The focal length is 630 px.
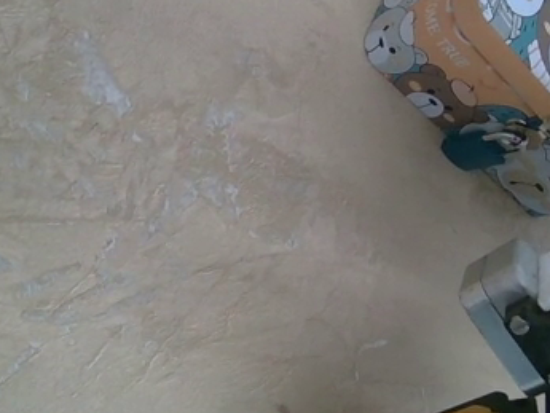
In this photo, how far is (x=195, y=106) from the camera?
26.1 cm

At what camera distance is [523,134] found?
31.9 cm

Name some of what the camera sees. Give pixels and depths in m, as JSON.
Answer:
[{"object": "dark blue-green padlock", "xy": [477, 145], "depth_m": 0.336}]

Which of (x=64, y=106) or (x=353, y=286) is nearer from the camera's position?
(x=64, y=106)

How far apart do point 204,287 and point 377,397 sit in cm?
10.7

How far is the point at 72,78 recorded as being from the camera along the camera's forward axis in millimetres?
232

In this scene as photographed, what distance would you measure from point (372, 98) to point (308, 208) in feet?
0.240

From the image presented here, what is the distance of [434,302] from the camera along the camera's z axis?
33.3cm

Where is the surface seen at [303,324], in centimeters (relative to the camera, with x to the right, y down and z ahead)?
(1.3, 5.2, 28.3)

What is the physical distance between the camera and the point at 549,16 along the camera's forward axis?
0.292 m

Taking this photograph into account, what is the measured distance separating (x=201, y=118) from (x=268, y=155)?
3.6 cm

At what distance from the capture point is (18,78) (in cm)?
22.0

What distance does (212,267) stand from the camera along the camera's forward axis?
259 mm

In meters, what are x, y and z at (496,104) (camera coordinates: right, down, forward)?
(0.110, -0.051, 0.310)

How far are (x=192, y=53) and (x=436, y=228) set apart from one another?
163 millimetres

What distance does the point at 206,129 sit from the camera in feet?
0.863

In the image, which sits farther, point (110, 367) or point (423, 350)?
point (423, 350)

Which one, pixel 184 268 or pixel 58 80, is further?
pixel 184 268
